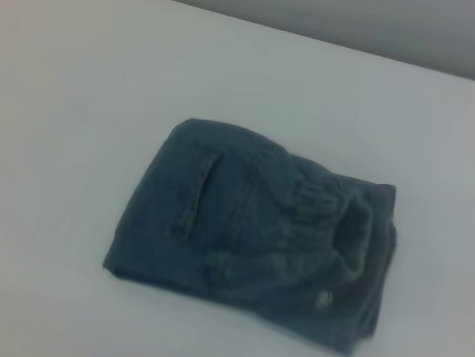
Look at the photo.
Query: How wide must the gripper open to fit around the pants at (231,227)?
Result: 163 mm.
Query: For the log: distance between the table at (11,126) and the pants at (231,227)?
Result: 334 mm.
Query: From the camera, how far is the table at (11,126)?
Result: 825 mm.
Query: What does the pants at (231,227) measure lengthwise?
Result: 268 mm.
